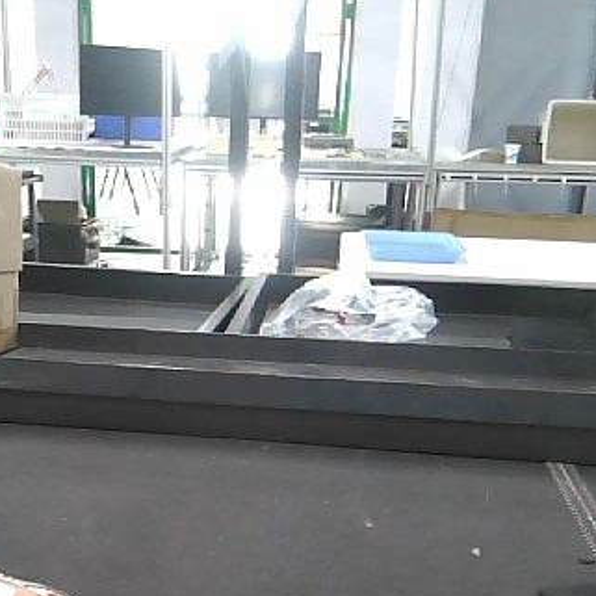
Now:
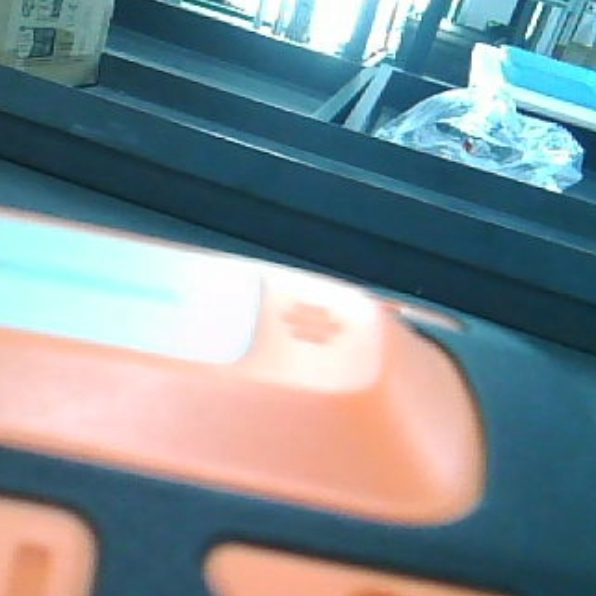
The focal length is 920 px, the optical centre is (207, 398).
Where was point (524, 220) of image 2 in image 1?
[366, 367]
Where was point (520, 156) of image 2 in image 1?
[375, 318]
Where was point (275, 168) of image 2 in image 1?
[154, 376]
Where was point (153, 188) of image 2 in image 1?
[67, 412]
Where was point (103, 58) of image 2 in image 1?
[19, 327]
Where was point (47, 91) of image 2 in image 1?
out of view
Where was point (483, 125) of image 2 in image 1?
[342, 301]
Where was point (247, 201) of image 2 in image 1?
[138, 404]
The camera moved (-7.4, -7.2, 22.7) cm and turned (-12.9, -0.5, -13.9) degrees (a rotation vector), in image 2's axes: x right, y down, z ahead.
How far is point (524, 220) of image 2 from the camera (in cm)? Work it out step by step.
In image 1: (366, 367)
Lens distortion: small
Corrected for the turn = (366, 367) rotated by (12.9, 0.5, 13.9) degrees = (407, 198)
Disparity in x = 407 - 524 = -117 px
Pixels from centre = 407 - 207 = 200 px
Depth = (focal length × move right - pixels from centre × move ahead) / disparity = (920 × (-7.4) - 200 × 22.7) / (-117) = (-6808 - 4540) / (-117) = -11348 / (-117) = 97.0 cm
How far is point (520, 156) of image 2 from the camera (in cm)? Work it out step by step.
In image 1: (375, 318)
Lens distortion: small
Corrected for the turn = (375, 318) rotated by (12.9, 0.5, 13.9) degrees = (431, 150)
Disparity in x = 431 - 520 = -89 px
Pixels from centre = 431 - 207 = 224 px
Depth = (focal length × move right - pixels from centre × move ahead) / disparity = (920 × (-7.4) - 224 × 22.7) / (-89) = (-6808 - 5084.8) / (-89) = -11892.8 / (-89) = 133.6 cm
